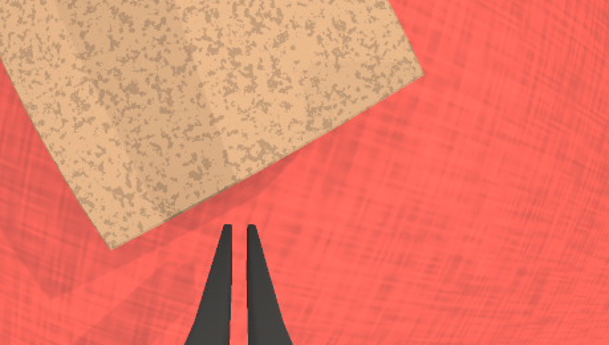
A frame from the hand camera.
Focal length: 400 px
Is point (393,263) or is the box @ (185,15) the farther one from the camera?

Point (393,263).

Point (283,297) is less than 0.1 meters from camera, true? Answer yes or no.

No.

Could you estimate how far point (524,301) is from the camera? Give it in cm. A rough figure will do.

About 18 centimeters.

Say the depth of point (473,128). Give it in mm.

About 146 millimeters.

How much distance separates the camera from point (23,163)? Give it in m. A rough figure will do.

About 0.12 meters.

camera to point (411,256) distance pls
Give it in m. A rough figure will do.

About 0.15 meters.

